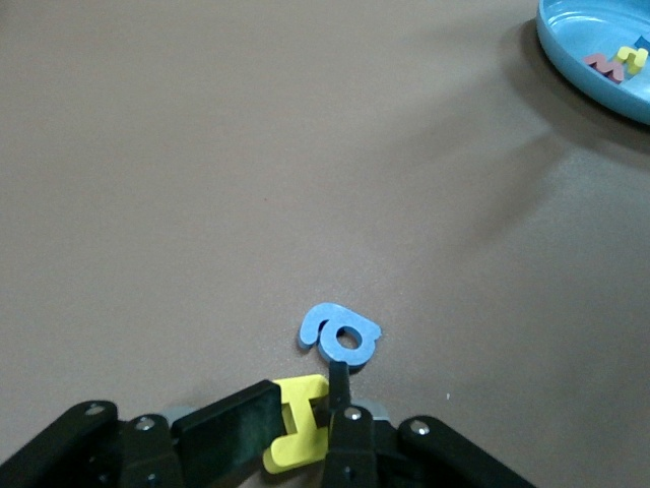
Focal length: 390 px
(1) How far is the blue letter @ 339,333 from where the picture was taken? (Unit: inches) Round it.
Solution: 7in.
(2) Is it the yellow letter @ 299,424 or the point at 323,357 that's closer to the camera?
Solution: The yellow letter @ 299,424.
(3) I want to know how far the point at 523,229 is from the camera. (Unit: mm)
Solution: 227mm.
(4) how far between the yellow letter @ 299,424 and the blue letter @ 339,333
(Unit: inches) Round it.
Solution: 2in.
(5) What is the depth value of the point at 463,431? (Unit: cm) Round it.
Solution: 16cm.
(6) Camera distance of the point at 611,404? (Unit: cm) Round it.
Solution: 18cm.
